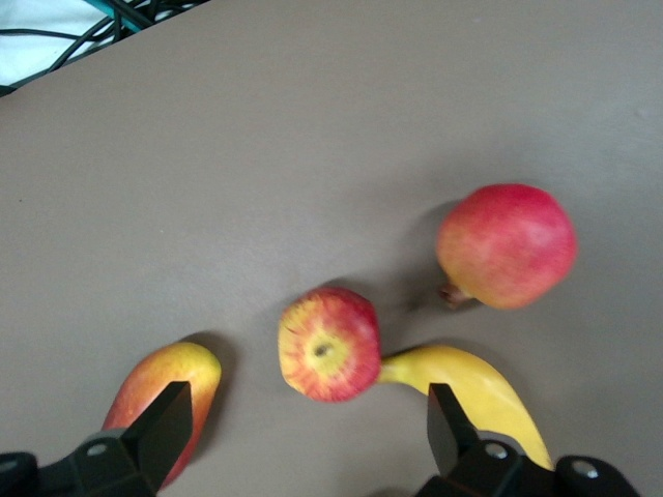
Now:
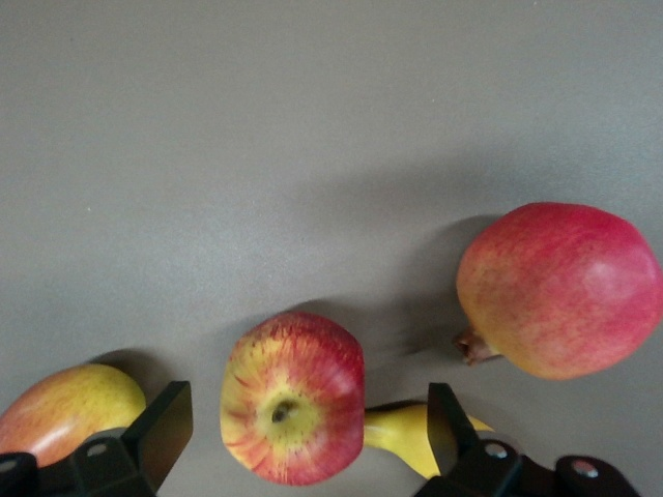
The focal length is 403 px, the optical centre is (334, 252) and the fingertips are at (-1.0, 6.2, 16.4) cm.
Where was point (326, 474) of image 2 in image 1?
[357, 390]
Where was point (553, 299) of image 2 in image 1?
[496, 250]
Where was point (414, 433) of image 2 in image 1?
[420, 365]
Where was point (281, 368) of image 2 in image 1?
[318, 319]
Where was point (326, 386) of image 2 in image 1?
[350, 328]
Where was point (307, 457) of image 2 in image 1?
[343, 379]
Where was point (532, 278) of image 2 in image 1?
[481, 237]
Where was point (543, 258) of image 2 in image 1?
[486, 223]
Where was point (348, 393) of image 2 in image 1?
[366, 331]
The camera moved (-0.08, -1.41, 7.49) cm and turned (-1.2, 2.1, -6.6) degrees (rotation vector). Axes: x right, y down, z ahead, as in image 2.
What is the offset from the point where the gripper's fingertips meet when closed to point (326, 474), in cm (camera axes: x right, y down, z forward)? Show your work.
Same point in image 1: (357, 390)
Lens distortion: small
With the camera's turn undone = (357, 390) rotated by (1.2, -2.1, 6.6) degrees = (327, 381)
Shift in y = 381 − 474 = -93 px
Pixels from centre = 381 − 252 = 129 px
Depth = (focal length × move down − pixels from centre × move ahead) ÷ shift = (403 × (-1.41) − 129 × 7.49) ÷ (-93) = (-568.23 − 966.21) ÷ (-93) = -1534.44 ÷ (-93) = 16.5 cm
Right of the camera = (x − centre x) × depth ÷ focal length = (326 − 334) × 16.5 ÷ 403 = -0.3 cm
Down from the camera = (y − centre y) × depth ÷ focal length = (474 − 252) × 16.5 ÷ 403 = 9.1 cm
Offset = (right, down, depth) − fingertips = (-0.3, 9.1, 16.5) − (-1.0, 6.2, 16.4) = (0.7, 2.9, 0.1) cm
Between the fingers? no
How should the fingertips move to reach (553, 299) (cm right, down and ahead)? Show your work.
Same point in image 1: (496, 250)
Lens distortion: small
With the camera's turn undone = (496, 250) rotated by (1.2, -2.1, 6.6) degrees = (479, 259)
Shift in x = 479 − 553 = -74 px
Pixels from centre = 479 − 334 = 145 px
Depth = (focal length × move right − pixels from centre × move ahead) ÷ shift = (403 × (-0.08) − 145 × 7.49) ÷ (-74) = (-32.24 − 1086.05) ÷ (-74) = -1118.29 ÷ (-74) = 15.1 cm
Right of the camera = (x − centre x) × depth ÷ focal length = (553 − 334) × 15.1 ÷ 403 = 8.2 cm
Down from the camera = (y − centre y) × depth ÷ focal length = (299 − 252) × 15.1 ÷ 403 = 1.8 cm
Offset = (right, down, depth) − fingertips = (8.2, 1.8, 15.1) − (-1.0, 6.2, 16.4) = (9.2, -4.4, -1.3) cm
Between the fingers? no
